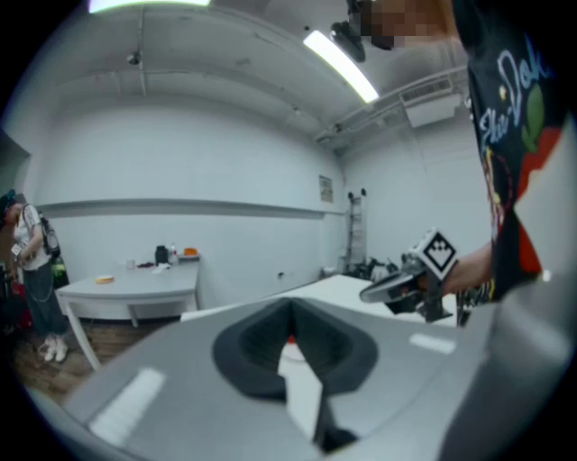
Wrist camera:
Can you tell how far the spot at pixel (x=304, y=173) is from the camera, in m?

roughly 2.436 meters

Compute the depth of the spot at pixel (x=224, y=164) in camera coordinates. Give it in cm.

roughly 157.3 centimeters

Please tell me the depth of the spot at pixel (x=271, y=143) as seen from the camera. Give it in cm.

roughly 201.3 centimeters

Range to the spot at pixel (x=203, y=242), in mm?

roughly 1527 millimeters

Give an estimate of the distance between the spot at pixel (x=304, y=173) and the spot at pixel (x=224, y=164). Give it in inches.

roughly 56.6 inches

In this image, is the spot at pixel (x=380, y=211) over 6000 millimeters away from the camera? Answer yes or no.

no

